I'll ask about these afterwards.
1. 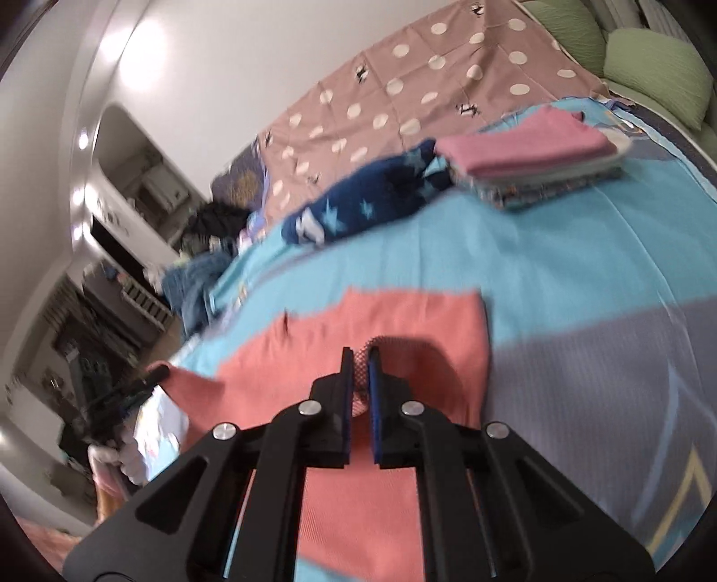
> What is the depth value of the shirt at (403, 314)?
255mm
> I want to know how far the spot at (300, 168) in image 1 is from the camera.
1100mm
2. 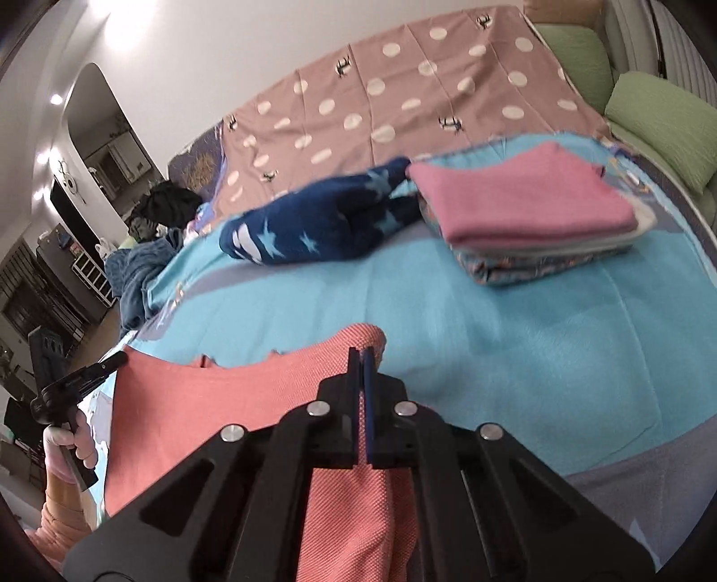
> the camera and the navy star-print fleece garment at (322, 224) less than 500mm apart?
Yes
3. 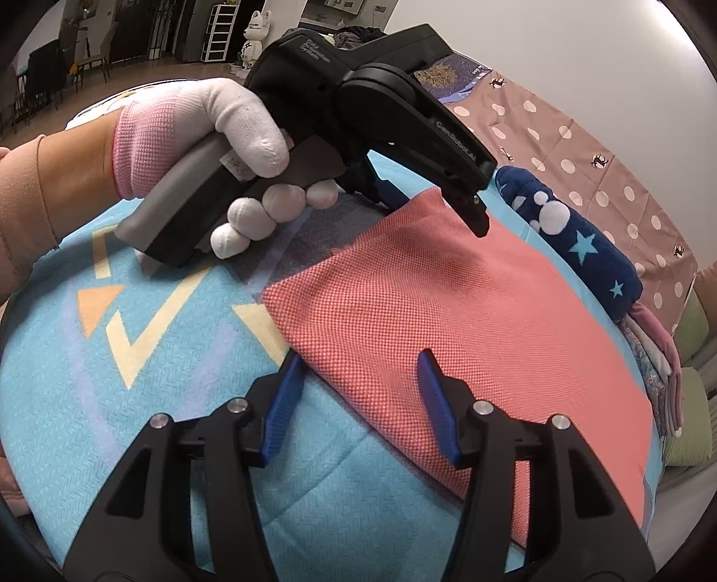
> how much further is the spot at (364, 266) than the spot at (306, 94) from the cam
44mm
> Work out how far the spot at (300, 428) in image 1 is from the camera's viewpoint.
66mm
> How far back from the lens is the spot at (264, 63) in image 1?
1008mm
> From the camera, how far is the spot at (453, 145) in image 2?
609mm
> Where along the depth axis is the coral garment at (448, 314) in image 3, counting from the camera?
149mm
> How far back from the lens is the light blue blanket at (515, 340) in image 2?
173mm
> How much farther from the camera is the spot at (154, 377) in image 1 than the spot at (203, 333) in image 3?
158mm
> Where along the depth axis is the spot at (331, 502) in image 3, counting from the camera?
78mm
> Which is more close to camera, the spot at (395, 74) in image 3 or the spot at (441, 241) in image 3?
The spot at (395, 74) in image 3
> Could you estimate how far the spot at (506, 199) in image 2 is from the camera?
178mm
